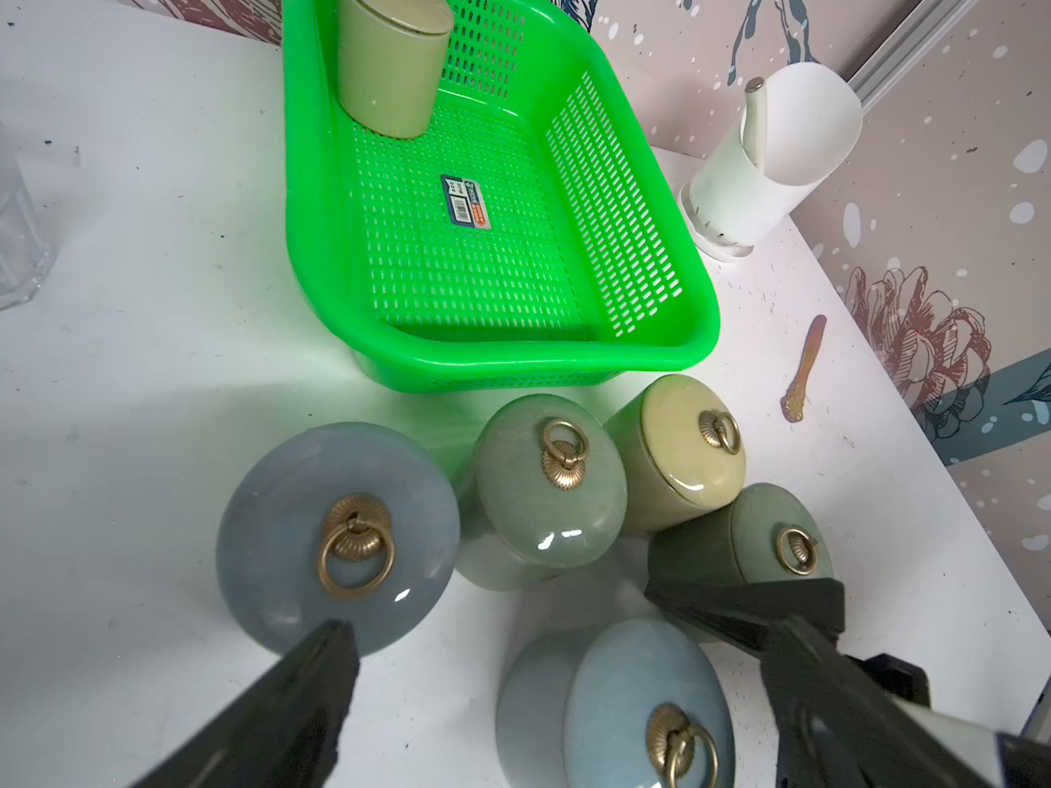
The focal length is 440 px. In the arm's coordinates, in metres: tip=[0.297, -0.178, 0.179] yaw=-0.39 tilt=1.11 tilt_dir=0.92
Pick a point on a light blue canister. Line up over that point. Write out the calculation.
Light blue canister: at (651, 695)
Spot straight below the gripper: (410, 671)
Error right in the picture ≈ 0.076 m
Error up in the picture ≈ -0.011 m
Picture right, in the arm's axes = (cos(yaw), sin(yaw)) = (cos(-0.39), sin(-0.39)) = (0.925, -0.380)
Picture up, in the arm's axes = (-sin(yaw), cos(yaw)) = (0.380, 0.925)
Move = error right × picture right + error up × picture up = 0.076 × (0.925, -0.380) + (-0.011) × (0.380, 0.925) = (0.066, -0.039) m
Goal = tip + move = (0.297, -0.178) + (0.066, -0.039) = (0.363, -0.217) m
Distance to move = √(0.066² + (-0.039)²) = 0.077 m
Lined up before the move (within 0.02 m)? 0.077 ≥ 0.02, so no
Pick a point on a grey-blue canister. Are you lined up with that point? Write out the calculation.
Grey-blue canister: at (337, 525)
Spot straight below the gripper: (410, 671)
Error right in the picture ≈ -0.049 m
Error up in the picture ≈ 0.035 m
Picture right, in the arm's axes = (cos(yaw), sin(yaw)) = (cos(-0.39), sin(-0.39)) = (0.925, -0.380)
Picture up, in the arm's axes = (-sin(yaw), cos(yaw)) = (0.380, 0.925)
Move = error right × picture right + error up × picture up = -0.049 × (0.925, -0.380) + 0.035 × (0.380, 0.925) = (-0.032, 0.051) m
Goal = tip + move = (0.297, -0.178) + (-0.032, 0.051) = (0.265, -0.127) m
Distance to move = √((-0.032)² + 0.051²) = 0.060 m
Lined up (within 0.02 m)? 0.060 ≥ 0.02, so no
